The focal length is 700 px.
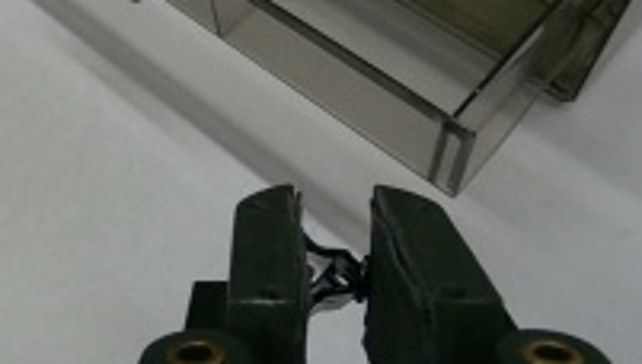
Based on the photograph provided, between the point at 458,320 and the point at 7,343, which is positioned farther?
the point at 7,343

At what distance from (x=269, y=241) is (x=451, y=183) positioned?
8.8 centimetres

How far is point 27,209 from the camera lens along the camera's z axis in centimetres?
20.3

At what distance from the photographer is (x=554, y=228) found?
20.4 centimetres

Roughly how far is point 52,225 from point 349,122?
93 mm

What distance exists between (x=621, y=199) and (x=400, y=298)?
14.8cm

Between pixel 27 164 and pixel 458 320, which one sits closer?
pixel 458 320

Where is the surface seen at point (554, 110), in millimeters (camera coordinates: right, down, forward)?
(73, -23, 225)

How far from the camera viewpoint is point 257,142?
8.52 inches

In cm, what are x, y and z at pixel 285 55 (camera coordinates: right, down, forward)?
(-0.9, -3.1, 17.3)

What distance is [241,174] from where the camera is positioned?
0.690 ft

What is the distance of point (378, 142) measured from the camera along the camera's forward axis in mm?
175

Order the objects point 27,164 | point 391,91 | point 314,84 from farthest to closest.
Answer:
point 27,164, point 314,84, point 391,91

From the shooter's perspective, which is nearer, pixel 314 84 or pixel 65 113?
pixel 314 84

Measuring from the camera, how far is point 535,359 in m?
0.07

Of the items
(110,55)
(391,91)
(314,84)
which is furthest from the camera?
(110,55)

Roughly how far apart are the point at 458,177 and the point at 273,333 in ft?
0.31

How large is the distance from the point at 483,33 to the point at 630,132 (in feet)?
0.18

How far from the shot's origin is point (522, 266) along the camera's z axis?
19.8 cm

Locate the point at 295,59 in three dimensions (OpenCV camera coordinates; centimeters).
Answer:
(-0.7, -3.0, 17.1)

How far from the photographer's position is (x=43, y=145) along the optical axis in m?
0.21

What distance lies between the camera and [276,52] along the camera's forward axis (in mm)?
176

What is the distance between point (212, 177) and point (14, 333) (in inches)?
2.81
